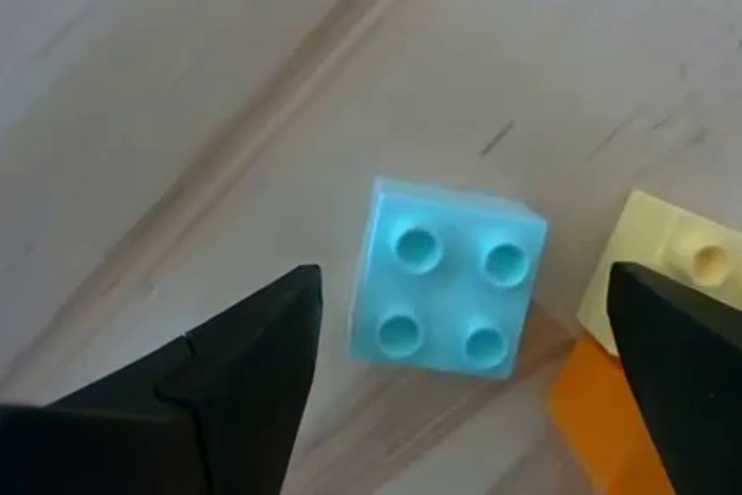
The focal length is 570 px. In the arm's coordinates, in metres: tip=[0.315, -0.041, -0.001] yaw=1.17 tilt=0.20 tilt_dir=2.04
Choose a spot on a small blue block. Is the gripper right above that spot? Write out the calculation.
Small blue block: at (451, 251)
Going straight down, the gripper lands at: (471, 284)
Error right in the image ≈ -0.005 m
Error up in the image ≈ 0.009 m
Image right, in the arm's axes = (cos(yaw), sin(yaw)) = (cos(1.17), sin(1.17)) = (0.390, 0.921)
Image up, in the arm's axes = (-sin(yaw), cos(yaw)) = (-0.921, 0.390)
Move = error right · image right + error up · image up = -0.005 · (0.390, 0.921) + 0.009 · (-0.921, 0.390) = (-0.010, -0.001) m
Target = tip + move = (0.315, -0.041) + (-0.010, -0.001) = (0.305, -0.042) m
Length of the move = √((-0.010)² + (-0.001)²) = 0.010 m
Lined up (within 0.02 m)? 0.010 < 0.02, so yes
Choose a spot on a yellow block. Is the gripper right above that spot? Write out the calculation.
Yellow block: at (667, 239)
Going straight down, the gripper lands at: (471, 284)
Error right in the image ≈ 0.038 m
Error up in the image ≈ 0.008 m
Image right, in the arm's axes = (cos(yaw), sin(yaw)) = (cos(1.17), sin(1.17)) = (0.390, 0.921)
Image up, in the arm's axes = (-sin(yaw), cos(yaw)) = (-0.921, 0.390)
Move = error right · image right + error up · image up = 0.038 · (0.390, 0.921) + 0.008 · (-0.921, 0.390) = (0.007, 0.038) m
Target = tip + move = (0.315, -0.041) + (0.007, 0.038) = (0.322, -0.003) m
Length of the move = √(0.007² + 0.038²) = 0.039 m
Lined up (within 0.02 m)? 0.039 ≥ 0.02, so no
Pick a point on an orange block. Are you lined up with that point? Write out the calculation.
Orange block: at (591, 401)
Going straight down, the gripper lands at: (471, 284)
Error right in the image ≈ 0.024 m
Error up in the image ≈ -0.025 m
Image right, in the arm's axes = (cos(yaw), sin(yaw)) = (cos(1.17), sin(1.17)) = (0.390, 0.921)
Image up, in the arm's axes = (-sin(yaw), cos(yaw)) = (-0.921, 0.390)
Move = error right · image right + error up · image up = 0.024 · (0.390, 0.921) + (-0.025) · (-0.921, 0.390) = (0.032, 0.012) m
Target = tip + move = (0.315, -0.041) + (0.032, 0.012) = (0.347, -0.029) m
Length of the move = √(0.032² + 0.012²) = 0.034 m
Lined up (within 0.02 m)? 0.034 ≥ 0.02, so no
